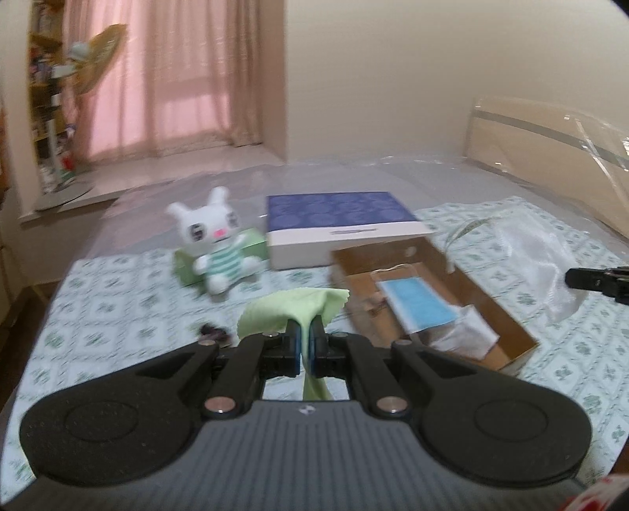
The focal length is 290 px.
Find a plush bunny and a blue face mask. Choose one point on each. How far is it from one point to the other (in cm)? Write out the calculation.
Plush bunny: at (208, 229), depth ≈ 49.1 cm
Blue face mask: at (418, 307), depth ≈ 44.8 cm
Offset in the image plane ≈ 37.5 cm
Depth offset = 49.1 - 44.8 = 4.3 cm
Distance = sqrt(offset in the image plane^2 + depth offset^2) = sqrt(37.5^2 + 4.3^2) = 37.7 cm
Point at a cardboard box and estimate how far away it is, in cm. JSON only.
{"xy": [306, 226], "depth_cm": 63.1}
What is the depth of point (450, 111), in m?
1.510
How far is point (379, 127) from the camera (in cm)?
142.8
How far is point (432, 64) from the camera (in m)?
1.329
